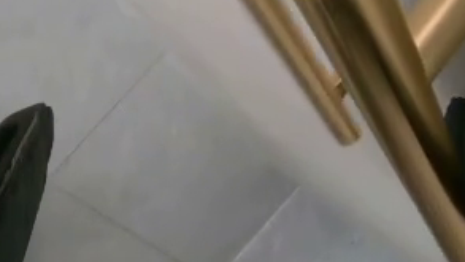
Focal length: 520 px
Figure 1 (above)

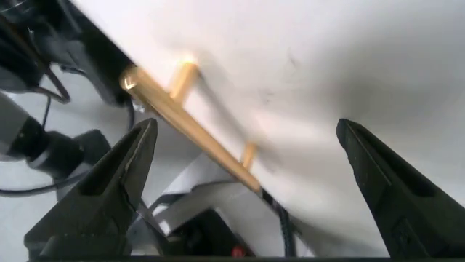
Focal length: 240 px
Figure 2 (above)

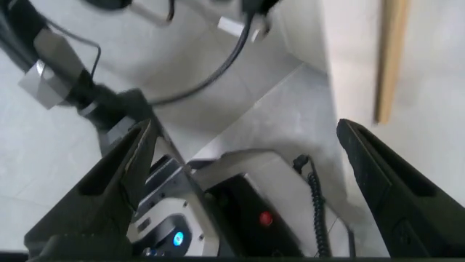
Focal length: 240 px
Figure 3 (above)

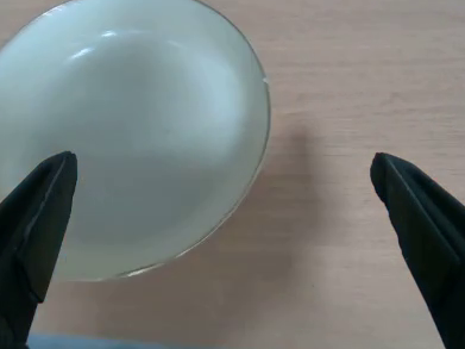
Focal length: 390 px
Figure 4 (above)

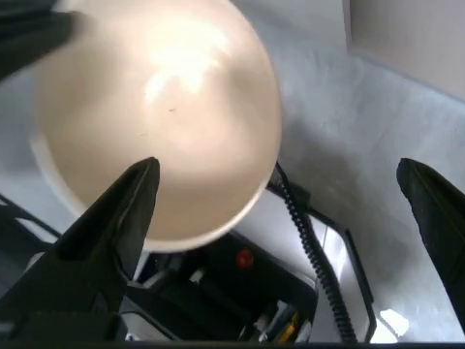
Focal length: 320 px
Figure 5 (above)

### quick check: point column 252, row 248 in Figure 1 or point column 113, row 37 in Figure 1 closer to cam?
point column 113, row 37 in Figure 1

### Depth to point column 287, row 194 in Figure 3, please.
~69.6 cm

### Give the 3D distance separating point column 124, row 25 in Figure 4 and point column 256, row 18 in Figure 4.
~6.1 cm

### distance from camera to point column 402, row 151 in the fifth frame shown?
~65.5 cm

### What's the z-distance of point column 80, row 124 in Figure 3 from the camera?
~76.2 cm

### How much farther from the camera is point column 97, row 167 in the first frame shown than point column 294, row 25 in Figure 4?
48.2 cm

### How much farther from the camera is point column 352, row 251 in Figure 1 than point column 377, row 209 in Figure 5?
10.6 cm

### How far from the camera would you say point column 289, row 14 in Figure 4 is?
~17.8 cm

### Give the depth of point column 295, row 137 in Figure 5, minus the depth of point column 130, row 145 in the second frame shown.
64.3 cm

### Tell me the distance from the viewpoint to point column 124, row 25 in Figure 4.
~17.8 cm

